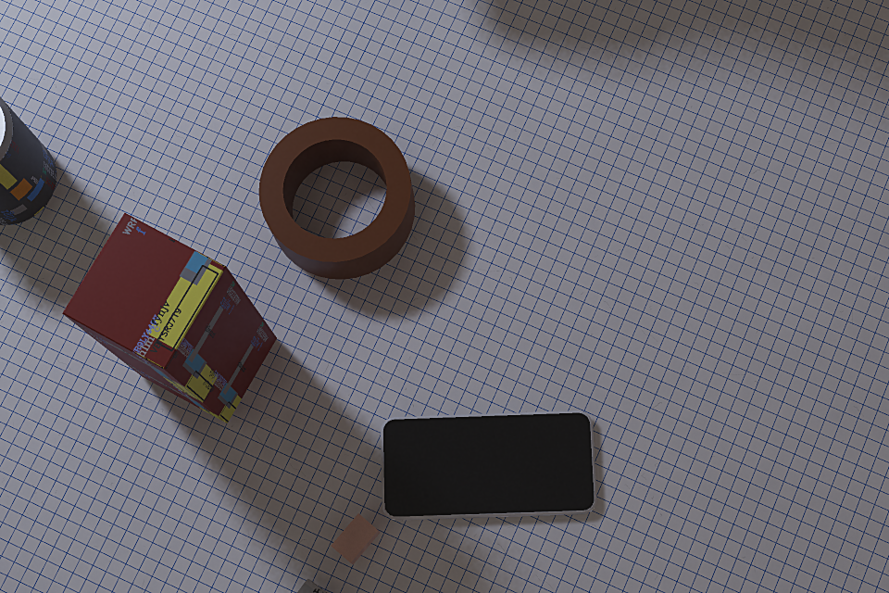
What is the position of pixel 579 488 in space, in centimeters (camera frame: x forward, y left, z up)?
(103.0, -9.6, -13.7)

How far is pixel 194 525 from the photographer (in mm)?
1044

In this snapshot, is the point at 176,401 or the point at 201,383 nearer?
the point at 201,383

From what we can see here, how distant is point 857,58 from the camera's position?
1.110 m

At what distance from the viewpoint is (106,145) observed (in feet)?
3.674

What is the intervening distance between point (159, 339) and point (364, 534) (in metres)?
0.235

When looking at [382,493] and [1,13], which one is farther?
[1,13]

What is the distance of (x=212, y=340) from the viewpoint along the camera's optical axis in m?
0.929

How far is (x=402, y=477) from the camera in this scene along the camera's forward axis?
1.037 metres

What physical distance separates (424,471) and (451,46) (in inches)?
13.12

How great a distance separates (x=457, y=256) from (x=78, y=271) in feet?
0.946

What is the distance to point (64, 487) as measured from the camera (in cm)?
105.5

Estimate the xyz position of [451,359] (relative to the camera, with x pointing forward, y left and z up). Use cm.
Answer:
(106.6, -0.5, -4.7)

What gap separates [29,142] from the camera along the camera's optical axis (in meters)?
1.048

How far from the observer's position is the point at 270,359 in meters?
1.072

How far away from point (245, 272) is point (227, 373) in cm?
11.6

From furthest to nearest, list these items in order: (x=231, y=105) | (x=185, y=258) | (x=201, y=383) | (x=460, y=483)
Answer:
(x=231, y=105), (x=460, y=483), (x=201, y=383), (x=185, y=258)

